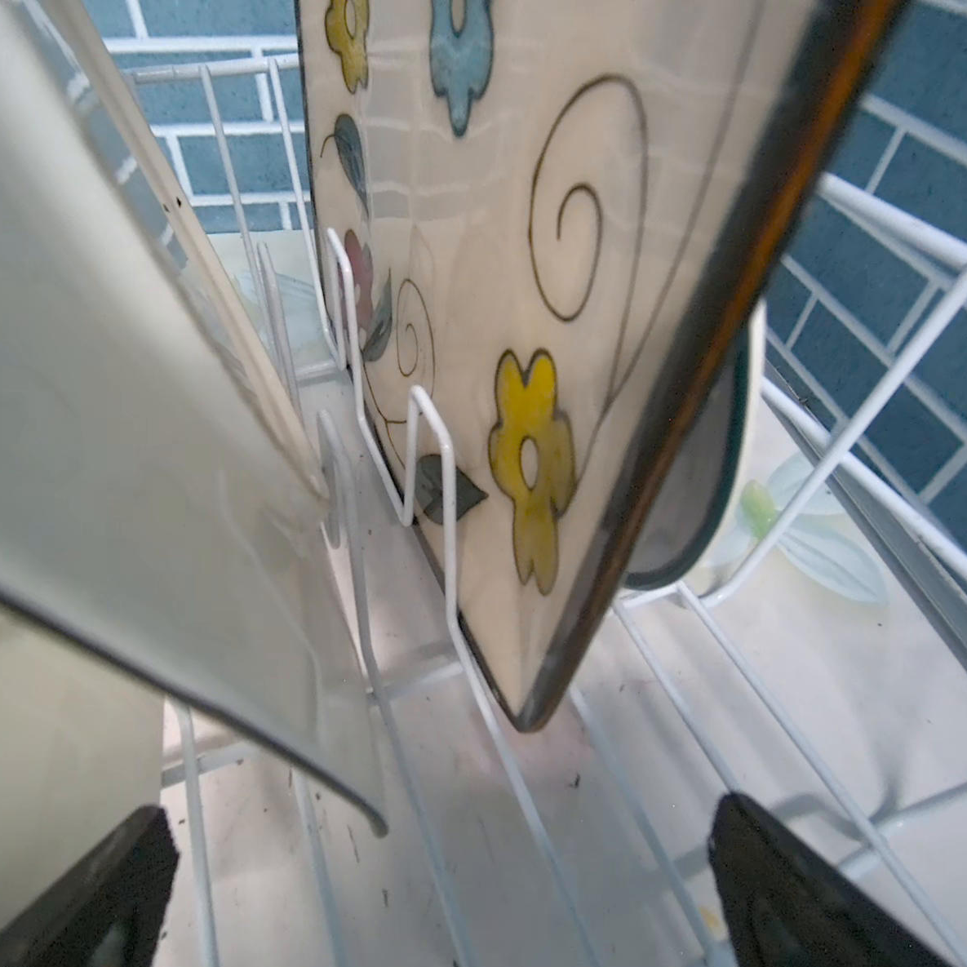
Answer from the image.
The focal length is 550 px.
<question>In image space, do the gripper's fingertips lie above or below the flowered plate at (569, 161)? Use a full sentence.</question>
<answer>In the picture, the gripper's fingertips are below the flowered plate at (569, 161).</answer>
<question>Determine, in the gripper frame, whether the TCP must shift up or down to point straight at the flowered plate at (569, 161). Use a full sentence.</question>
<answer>In the end effector's frame, the vertical direction toward the flowered plate at (569, 161) is up.</answer>
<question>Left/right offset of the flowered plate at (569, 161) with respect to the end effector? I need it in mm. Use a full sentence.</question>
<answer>The sideways correction needed to align the end effector with the flowered plate at (569, 161) is 22 mm right.</answer>
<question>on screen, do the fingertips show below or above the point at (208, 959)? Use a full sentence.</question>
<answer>In the frame, the fingertips are above the point at (208, 959).</answer>
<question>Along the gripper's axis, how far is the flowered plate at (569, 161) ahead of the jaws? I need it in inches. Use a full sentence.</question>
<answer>The remaining forward travel before the fingers are even with the flowered plate at (569, 161) is 1.4 in.</answer>
